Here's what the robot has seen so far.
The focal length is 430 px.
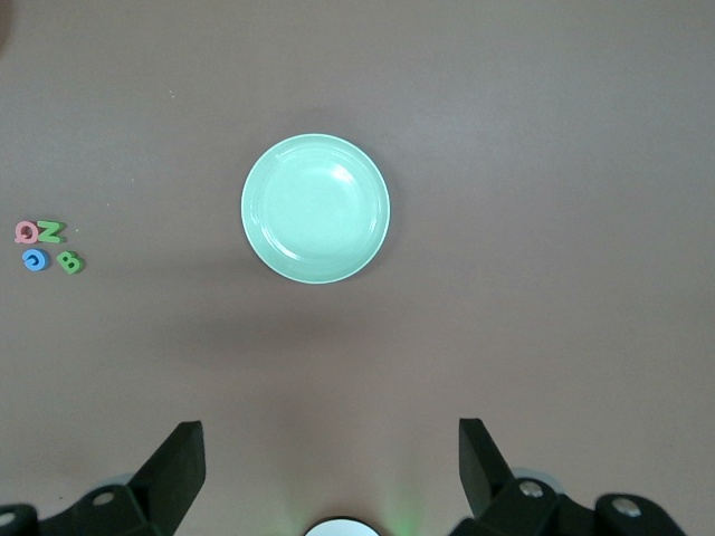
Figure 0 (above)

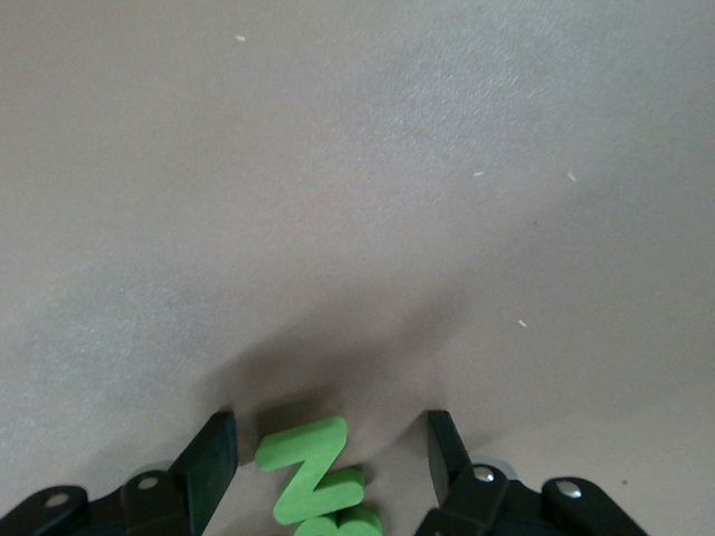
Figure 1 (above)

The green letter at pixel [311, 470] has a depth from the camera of 14 cm.
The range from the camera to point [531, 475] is 16 cm.
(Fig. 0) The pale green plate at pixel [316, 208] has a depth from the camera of 59 cm.
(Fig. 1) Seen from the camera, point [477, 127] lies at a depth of 14 cm.
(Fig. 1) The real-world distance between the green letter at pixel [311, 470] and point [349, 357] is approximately 4 cm.
